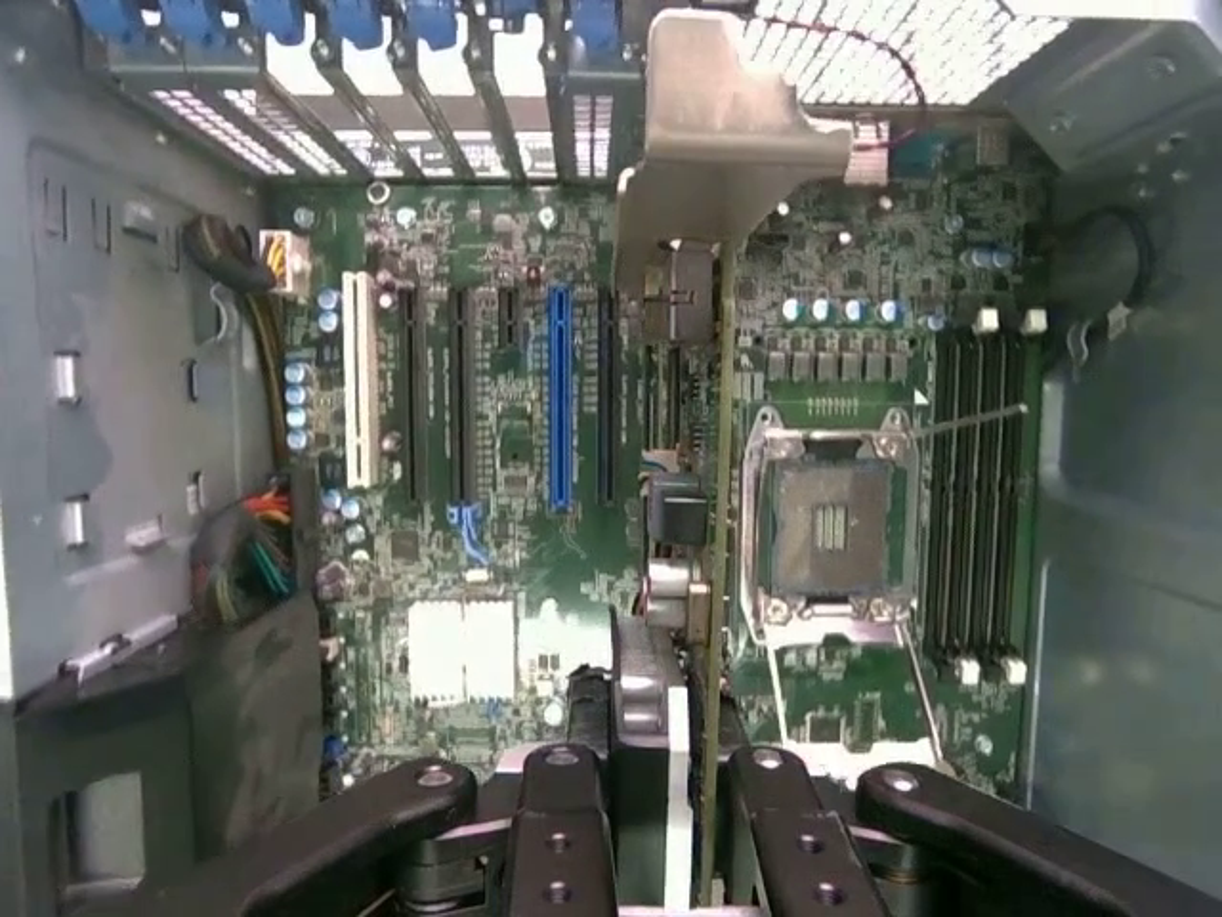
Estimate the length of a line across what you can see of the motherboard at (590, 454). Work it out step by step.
Real size ≈ 31.4 cm
Opposite edges: (294, 449), (1033, 462)
Apparent size = √((1033 - 294)² + (462 - 449)²) = 739 px
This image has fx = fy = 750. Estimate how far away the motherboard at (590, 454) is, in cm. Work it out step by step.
Distance = focal length × real size / apparent size = 750 × 31.4 / 739 = 31.9 cm
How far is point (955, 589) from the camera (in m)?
0.32
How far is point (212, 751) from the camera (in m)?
0.22
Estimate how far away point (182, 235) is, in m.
0.25
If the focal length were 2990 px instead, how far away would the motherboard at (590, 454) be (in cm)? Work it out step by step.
Distance = focal length × real size / apparent size = 2990 × 31.4 / 739 = 127.0 cm
